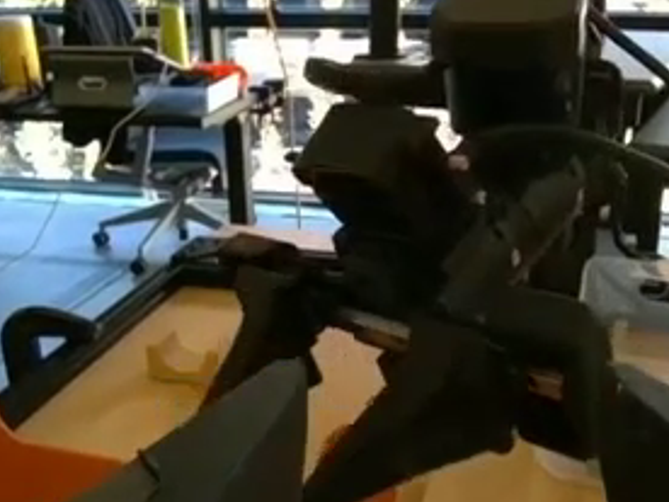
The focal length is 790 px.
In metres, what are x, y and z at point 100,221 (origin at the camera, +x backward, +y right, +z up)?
(-3.481, -1.016, 0.126)

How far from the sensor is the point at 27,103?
86.22 inches

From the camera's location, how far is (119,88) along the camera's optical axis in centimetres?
210.4

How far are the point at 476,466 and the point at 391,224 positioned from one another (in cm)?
26.1

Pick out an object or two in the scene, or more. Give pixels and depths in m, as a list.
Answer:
- office chair [173, 200]: 3.236 m
- cluttered desk [61, 78]: 2.155 m

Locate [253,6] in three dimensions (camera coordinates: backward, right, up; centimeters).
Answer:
(-336.9, -34.1, 103.8)

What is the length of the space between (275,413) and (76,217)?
12.469 feet

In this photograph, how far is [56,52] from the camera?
2.156 m

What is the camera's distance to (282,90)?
2532 mm

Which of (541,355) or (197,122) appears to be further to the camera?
(197,122)

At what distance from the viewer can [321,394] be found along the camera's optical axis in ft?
1.954

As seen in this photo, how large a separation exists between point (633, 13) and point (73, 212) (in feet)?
8.624

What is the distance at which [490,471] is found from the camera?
498 mm

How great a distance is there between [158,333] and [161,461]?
0.626m

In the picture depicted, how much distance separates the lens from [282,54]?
11.139 feet

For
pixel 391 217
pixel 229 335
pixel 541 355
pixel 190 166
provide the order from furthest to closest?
pixel 190 166 → pixel 229 335 → pixel 391 217 → pixel 541 355

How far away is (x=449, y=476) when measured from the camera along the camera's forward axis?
494 mm
